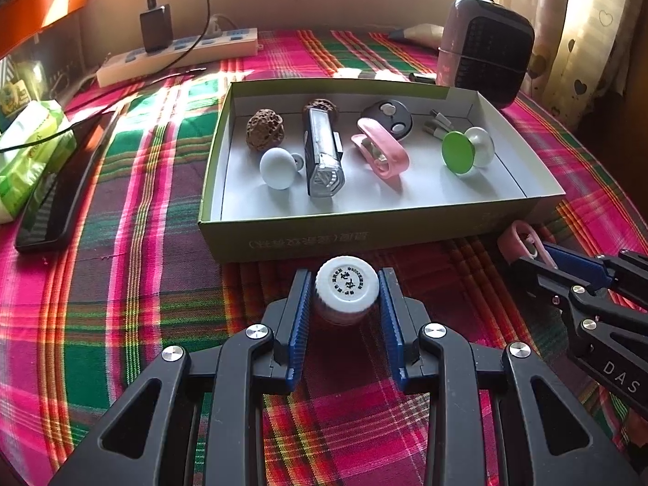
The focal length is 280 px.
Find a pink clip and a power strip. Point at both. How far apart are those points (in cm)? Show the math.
Pink clip: pixel (379, 148), depth ≈ 18.6 cm
Power strip: pixel (233, 43), depth ≈ 31.6 cm
Difference in the image plane ≈ 24.7 cm
Depth difference = 31.6 - 18.6 = 13.0 cm
Total distance = √(difference in the image plane² + depth difference²) = √(24.7² + 13.0²) = 27.9 cm
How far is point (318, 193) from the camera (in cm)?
17.5
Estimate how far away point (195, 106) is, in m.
0.240
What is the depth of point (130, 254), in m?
0.133
